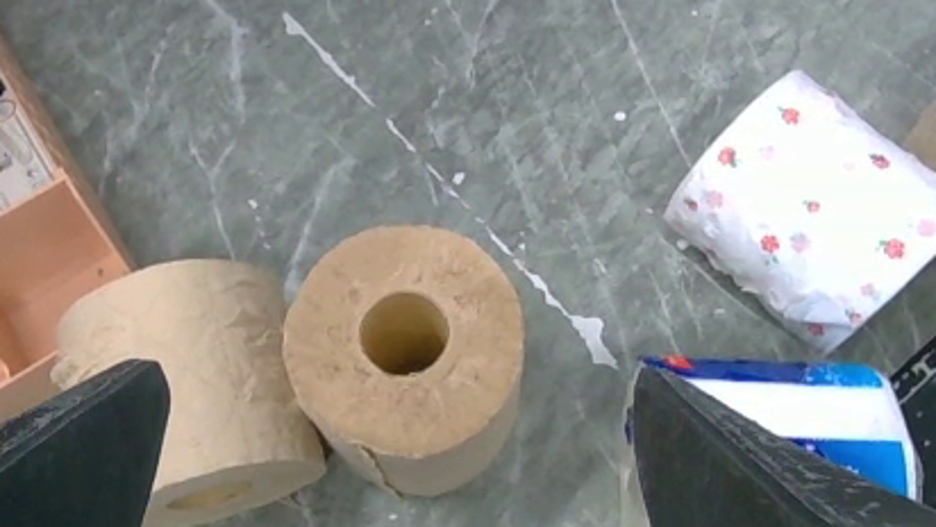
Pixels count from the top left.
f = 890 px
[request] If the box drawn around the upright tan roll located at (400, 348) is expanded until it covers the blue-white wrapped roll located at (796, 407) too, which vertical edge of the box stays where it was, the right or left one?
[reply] Left
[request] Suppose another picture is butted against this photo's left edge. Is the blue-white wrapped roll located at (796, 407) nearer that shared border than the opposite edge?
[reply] No
